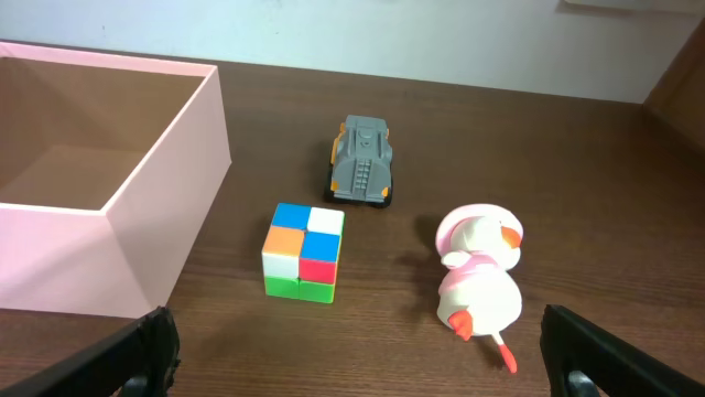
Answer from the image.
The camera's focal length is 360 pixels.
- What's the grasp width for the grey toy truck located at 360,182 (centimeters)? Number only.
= 5.2
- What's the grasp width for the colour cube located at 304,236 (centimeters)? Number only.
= 5.0
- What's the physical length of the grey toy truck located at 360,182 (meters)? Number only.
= 0.083
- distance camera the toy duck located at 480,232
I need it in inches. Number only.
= 10.7
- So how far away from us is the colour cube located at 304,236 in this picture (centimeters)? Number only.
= 24.6
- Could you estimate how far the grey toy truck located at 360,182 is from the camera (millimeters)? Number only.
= 307
